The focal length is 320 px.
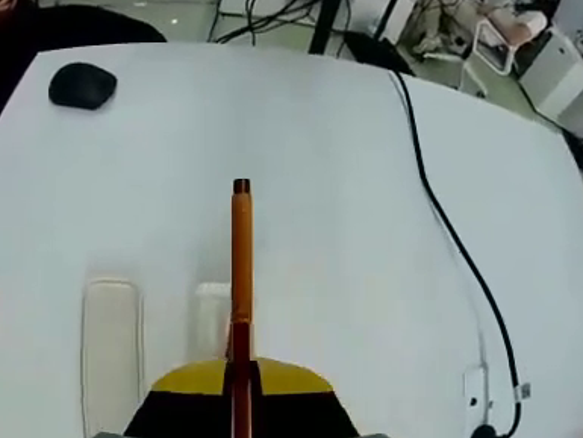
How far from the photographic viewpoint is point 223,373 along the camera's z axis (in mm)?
94

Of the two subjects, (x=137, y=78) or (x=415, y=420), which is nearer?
(x=415, y=420)

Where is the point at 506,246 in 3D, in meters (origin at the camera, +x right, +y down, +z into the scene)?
(0.310, 0.037, 0.381)

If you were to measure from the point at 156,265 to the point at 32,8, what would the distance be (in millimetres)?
896

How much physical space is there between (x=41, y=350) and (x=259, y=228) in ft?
0.777

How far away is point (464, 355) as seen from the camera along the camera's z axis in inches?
11.67

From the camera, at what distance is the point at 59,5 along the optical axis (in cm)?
58.5

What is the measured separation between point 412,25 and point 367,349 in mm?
2180

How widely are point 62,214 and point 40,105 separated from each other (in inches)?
7.21

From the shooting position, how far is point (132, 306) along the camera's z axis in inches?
9.47

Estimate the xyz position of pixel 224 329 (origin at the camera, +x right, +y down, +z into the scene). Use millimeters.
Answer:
(-53, 92, 250)

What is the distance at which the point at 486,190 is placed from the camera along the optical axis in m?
0.416

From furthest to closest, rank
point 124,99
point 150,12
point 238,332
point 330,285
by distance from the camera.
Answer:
point 150,12
point 124,99
point 330,285
point 238,332

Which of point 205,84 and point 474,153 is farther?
point 474,153

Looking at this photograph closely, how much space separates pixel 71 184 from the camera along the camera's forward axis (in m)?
0.272

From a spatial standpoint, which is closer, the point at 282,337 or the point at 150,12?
the point at 282,337

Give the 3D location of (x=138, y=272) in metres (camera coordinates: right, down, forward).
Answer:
(-0.133, 0.047, 0.255)

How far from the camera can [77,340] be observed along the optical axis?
0.702ft

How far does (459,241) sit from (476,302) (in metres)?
0.077

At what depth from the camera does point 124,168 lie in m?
0.295

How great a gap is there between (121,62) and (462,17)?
2.158 metres

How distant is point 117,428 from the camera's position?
0.192 m

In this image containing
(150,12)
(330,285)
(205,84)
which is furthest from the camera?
(150,12)
